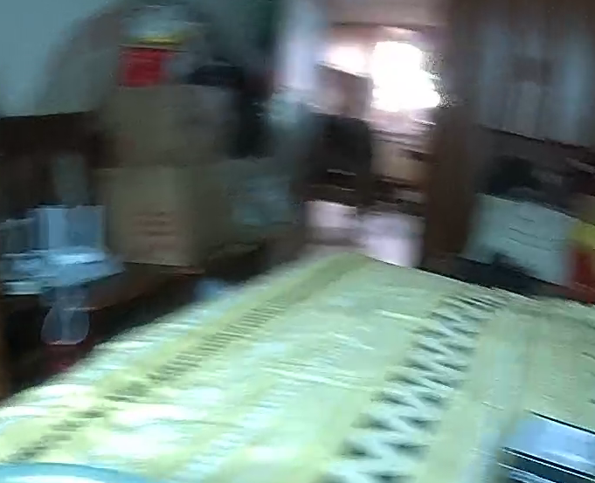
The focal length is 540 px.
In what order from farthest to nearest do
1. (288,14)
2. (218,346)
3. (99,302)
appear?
(288,14)
(99,302)
(218,346)

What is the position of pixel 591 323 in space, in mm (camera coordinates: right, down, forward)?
(703, 172, 1141)

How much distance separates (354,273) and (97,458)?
87.4cm

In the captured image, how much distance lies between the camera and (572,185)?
1.728m

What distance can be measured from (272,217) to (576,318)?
55.64 inches

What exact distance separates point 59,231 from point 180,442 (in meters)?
1.080

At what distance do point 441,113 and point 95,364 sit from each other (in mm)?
1835

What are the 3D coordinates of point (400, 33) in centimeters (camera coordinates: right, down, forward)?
(50.6, -112.7, 268.1)

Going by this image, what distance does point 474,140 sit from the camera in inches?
83.54

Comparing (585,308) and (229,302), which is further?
(585,308)

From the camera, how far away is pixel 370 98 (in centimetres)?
285.2

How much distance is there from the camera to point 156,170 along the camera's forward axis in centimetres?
168.1

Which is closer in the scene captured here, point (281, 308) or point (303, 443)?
point (303, 443)

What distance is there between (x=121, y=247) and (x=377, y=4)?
6.248ft

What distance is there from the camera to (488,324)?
1.055 metres

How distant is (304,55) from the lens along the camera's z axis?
2531 millimetres

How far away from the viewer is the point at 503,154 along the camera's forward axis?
1.988 meters

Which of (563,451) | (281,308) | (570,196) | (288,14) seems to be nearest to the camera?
(563,451)

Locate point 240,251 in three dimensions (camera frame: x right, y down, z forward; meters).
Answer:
(-0.218, 0.037, 2.071)

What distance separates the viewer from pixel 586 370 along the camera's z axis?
88.3cm

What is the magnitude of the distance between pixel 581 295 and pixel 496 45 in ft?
3.589

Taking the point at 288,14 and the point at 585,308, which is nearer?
the point at 585,308

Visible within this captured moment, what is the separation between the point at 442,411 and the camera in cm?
71.7
